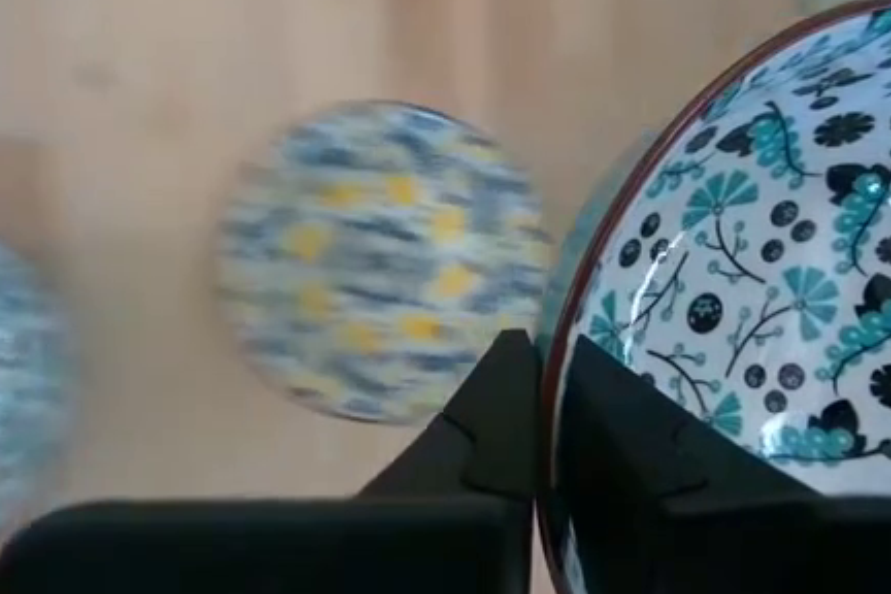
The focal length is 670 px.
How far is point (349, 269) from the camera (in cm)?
29.3
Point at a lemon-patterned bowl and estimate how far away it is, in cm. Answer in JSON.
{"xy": [386, 242], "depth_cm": 29.8}
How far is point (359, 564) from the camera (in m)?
0.036
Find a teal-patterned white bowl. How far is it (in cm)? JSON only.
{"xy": [854, 279], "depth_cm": 15.9}
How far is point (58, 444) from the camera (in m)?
0.267
